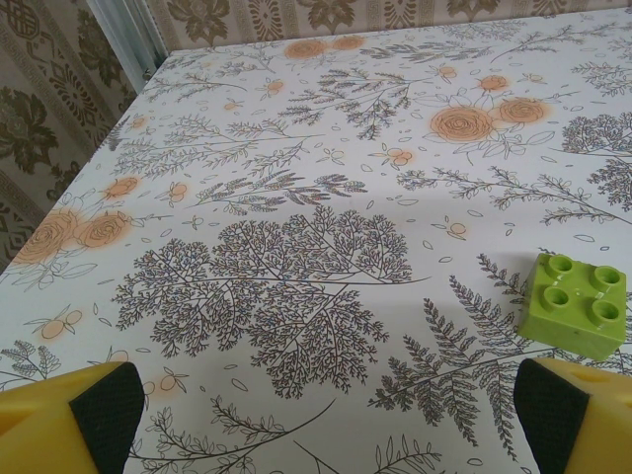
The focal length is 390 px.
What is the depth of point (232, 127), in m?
0.293
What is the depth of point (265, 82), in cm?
33.2
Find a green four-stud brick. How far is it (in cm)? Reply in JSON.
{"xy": [579, 305], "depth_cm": 14.5}
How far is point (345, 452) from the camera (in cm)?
14.2
